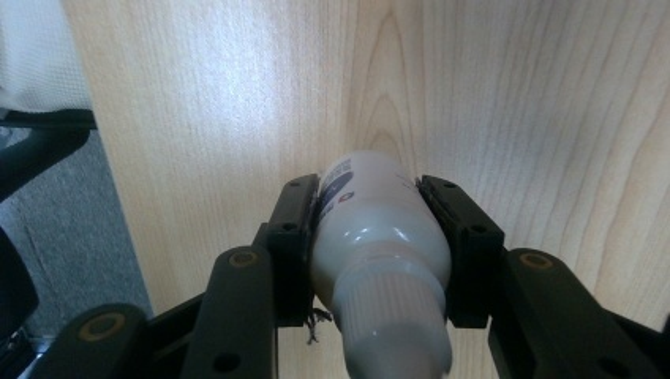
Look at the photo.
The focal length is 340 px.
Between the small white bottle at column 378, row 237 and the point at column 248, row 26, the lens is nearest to the small white bottle at column 378, row 237.
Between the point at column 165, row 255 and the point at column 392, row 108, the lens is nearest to the point at column 392, row 108.
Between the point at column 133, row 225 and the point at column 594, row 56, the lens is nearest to the point at column 594, row 56.
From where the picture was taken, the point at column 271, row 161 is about 15.5 cm away.
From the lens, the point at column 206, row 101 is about 14.4 cm away.
